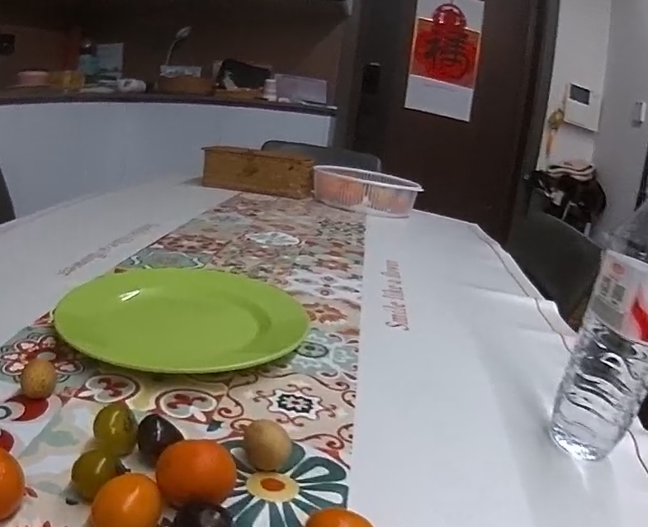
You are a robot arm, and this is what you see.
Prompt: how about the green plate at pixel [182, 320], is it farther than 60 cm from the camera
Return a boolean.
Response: False

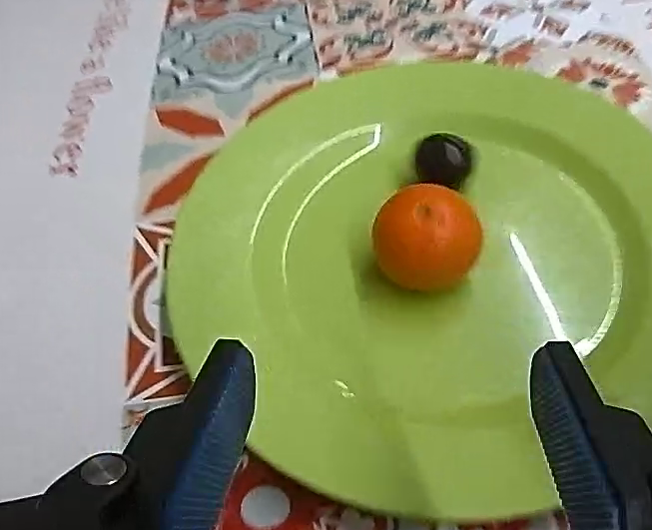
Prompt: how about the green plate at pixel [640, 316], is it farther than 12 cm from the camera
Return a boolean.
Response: True

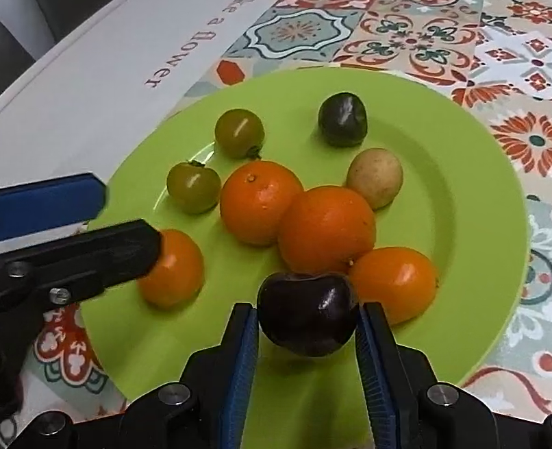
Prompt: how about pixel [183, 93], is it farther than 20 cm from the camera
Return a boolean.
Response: True

